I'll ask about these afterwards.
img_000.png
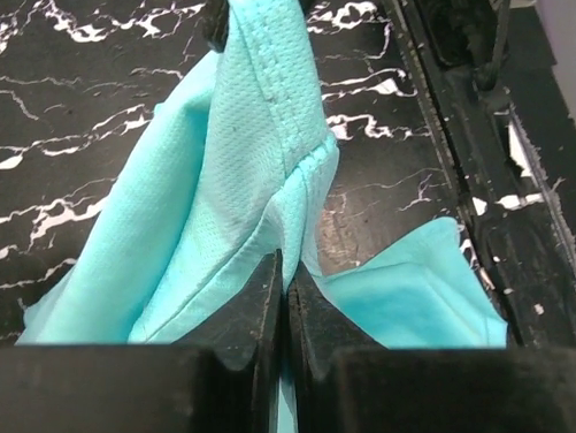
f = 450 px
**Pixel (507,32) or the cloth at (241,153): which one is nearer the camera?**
The cloth at (241,153)

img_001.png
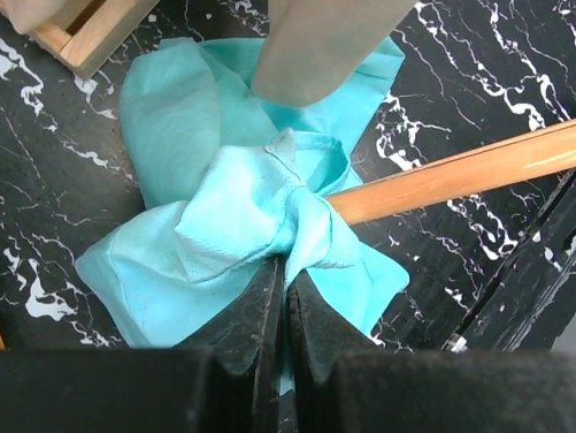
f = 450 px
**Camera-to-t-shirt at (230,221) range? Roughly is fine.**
5 inches

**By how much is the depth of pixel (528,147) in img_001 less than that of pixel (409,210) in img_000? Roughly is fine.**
7 inches

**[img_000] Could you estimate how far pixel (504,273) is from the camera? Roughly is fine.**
14 inches

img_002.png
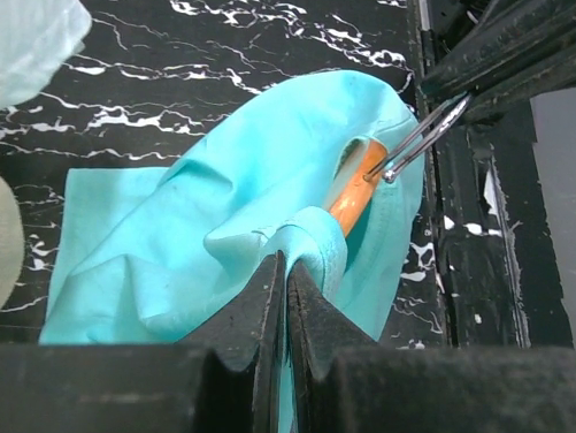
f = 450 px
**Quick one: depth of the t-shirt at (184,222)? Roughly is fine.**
16 inches

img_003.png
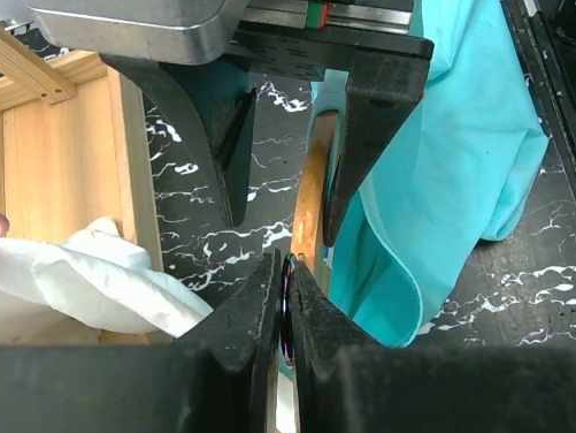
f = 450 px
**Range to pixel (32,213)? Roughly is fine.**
24 inches

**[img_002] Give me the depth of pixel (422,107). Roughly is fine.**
19 inches

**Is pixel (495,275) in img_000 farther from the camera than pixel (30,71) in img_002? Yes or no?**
Yes

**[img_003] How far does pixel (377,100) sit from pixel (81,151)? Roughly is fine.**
22 inches

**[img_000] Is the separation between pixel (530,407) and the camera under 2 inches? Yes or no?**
Yes

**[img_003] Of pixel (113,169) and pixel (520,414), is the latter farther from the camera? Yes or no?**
No

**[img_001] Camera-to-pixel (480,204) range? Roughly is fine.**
20 inches

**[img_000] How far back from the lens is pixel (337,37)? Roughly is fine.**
16 inches

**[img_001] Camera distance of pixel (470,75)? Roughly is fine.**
19 inches

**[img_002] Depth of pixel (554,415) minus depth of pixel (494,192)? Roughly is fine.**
-17 inches

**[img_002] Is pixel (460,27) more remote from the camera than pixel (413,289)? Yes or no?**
Yes

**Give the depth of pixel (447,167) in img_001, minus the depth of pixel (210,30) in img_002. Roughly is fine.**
-11 inches

